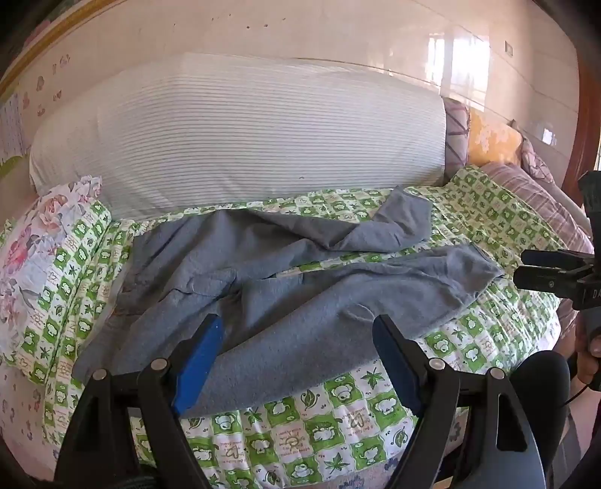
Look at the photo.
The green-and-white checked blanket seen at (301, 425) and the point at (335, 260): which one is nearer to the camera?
Going with the green-and-white checked blanket seen at (301, 425).

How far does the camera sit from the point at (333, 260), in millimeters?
Approximately 397 mm.

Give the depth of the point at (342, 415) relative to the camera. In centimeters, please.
20.3 cm from the camera.

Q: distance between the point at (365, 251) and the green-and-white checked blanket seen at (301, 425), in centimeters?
Around 29.9 cm, point to point.

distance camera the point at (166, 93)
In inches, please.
About 15.3 in from the camera.

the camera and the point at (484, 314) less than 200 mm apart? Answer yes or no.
no

